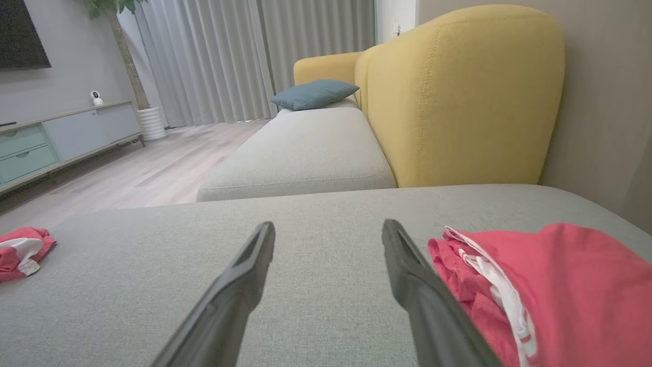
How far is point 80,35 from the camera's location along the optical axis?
2651 millimetres

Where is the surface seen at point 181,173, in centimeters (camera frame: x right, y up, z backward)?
(-106.6, 7.3, -197.4)

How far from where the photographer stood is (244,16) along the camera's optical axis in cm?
342.9

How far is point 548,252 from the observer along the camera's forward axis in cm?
25.2

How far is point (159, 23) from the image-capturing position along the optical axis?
11.485 ft

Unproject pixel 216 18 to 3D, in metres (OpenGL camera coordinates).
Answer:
(-1.355, 2.047, -3.453)

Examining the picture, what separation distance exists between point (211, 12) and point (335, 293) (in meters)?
4.116

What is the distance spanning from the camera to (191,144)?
2.863 m

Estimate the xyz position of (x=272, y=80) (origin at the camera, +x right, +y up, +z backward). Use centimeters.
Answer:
(-71.7, 137.6, -372.5)

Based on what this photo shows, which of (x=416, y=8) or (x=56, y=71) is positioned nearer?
(x=416, y=8)

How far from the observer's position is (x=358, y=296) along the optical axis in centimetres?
26.8

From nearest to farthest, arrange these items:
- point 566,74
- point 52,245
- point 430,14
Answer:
point 52,245 < point 566,74 < point 430,14

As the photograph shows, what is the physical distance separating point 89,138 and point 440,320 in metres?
3.115

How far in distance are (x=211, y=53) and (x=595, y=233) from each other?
416.7 centimetres

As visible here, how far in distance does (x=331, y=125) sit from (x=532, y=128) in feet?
2.412

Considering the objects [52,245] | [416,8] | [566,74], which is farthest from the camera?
[416,8]

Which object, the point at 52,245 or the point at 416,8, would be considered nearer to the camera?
the point at 52,245

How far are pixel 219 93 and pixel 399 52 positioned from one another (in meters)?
3.588

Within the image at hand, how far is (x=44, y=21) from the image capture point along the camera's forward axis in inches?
90.36

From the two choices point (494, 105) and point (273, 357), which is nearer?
point (273, 357)

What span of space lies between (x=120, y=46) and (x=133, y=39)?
560 millimetres

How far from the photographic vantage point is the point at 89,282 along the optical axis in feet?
1.097

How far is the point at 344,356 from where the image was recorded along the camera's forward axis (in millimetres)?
215
